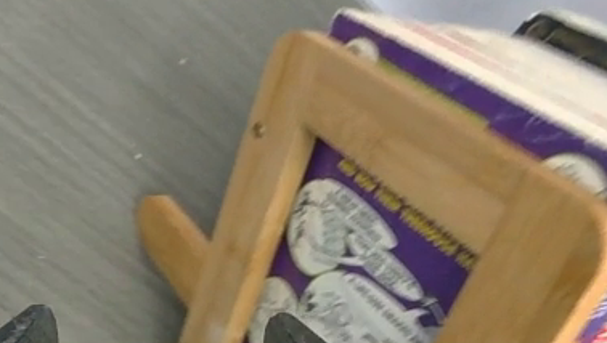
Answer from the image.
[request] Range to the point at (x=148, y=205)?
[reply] Somewhere near 36.2 centimetres.
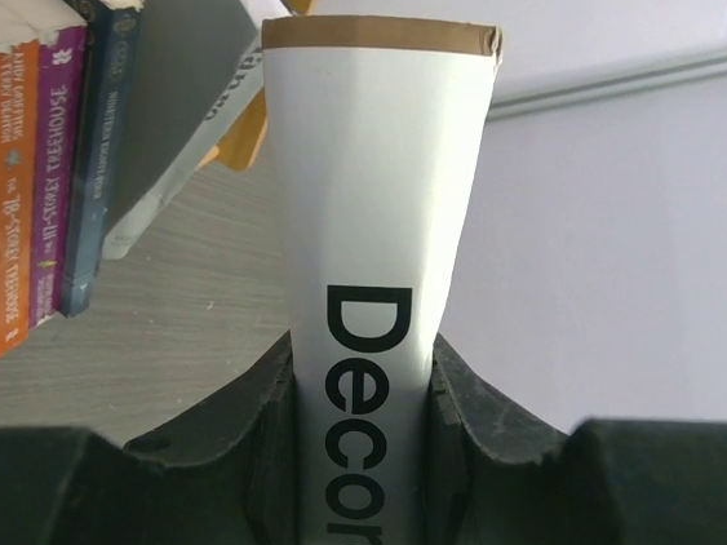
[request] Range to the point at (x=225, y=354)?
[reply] Somewhere near 65.9 centimetres.
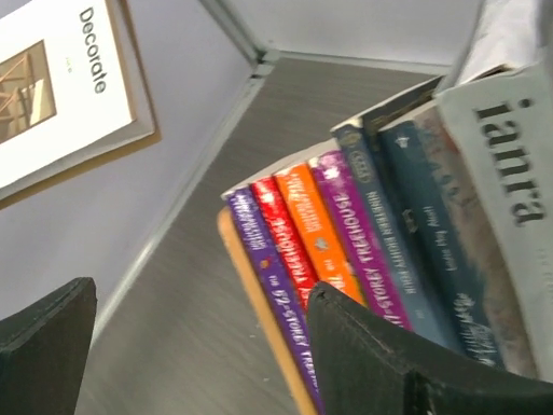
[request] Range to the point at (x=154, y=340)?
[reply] Somewhere near 62.5 centimetres.
